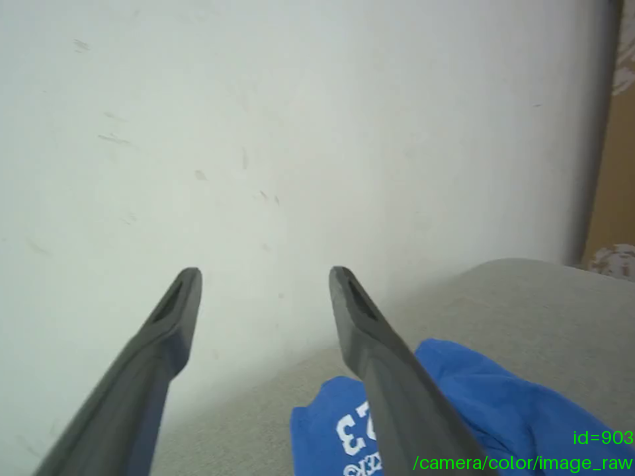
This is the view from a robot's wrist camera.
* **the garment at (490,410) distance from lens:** 27 centimetres
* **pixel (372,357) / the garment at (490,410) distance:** 26 centimetres
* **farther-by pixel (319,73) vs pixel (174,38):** 11 centimetres
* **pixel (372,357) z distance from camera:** 7 centimetres
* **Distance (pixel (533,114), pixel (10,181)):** 93 centimetres
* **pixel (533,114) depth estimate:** 75 centimetres
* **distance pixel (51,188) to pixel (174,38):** 21 centimetres
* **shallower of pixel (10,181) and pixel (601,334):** pixel (10,181)
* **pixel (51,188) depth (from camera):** 31 centimetres
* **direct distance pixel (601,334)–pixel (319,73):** 45 centimetres
